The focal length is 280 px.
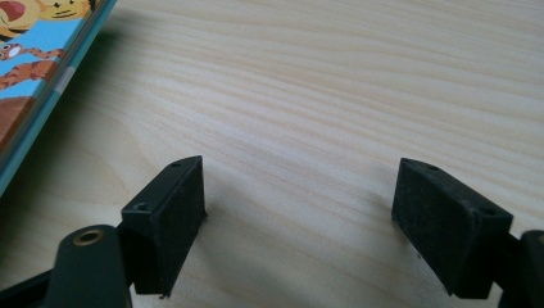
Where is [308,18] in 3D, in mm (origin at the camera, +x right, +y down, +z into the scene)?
(22, -79, 163)

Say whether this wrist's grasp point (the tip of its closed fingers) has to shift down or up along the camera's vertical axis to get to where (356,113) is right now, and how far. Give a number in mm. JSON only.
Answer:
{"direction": "up", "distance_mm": 25}

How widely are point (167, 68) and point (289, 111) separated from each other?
0.07 metres

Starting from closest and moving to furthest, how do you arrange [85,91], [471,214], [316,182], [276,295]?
[471,214] < [276,295] < [316,182] < [85,91]

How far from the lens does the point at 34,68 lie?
10.0cm

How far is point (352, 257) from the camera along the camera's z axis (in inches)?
3.78

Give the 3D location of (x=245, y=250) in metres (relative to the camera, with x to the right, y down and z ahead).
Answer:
(-0.009, 0.034, 0.097)

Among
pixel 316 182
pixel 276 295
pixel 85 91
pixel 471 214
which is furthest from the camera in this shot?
pixel 85 91

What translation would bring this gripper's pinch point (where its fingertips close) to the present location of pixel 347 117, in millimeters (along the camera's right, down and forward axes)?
(25, -23, 14)

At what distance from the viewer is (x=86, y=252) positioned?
5.4cm

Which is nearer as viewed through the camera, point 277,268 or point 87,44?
point 277,268

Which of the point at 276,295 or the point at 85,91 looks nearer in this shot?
the point at 276,295

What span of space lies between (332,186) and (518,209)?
0.228 ft

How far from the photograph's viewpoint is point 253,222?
10.2cm

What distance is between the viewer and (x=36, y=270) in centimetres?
9.4

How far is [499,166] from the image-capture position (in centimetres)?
11.3

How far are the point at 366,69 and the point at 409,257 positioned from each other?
3.57 inches

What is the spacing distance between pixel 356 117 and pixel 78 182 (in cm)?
11.9

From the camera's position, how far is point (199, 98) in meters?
0.13

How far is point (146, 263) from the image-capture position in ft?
0.21

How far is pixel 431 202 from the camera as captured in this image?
0.07 metres

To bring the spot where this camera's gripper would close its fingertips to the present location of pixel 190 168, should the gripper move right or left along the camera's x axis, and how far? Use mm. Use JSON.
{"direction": "left", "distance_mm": 32}

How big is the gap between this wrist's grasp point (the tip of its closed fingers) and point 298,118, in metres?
0.03

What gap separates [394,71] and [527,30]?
0.288ft

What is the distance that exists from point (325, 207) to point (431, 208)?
40mm

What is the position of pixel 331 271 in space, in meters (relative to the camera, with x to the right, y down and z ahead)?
(0.020, 0.040, 0.094)
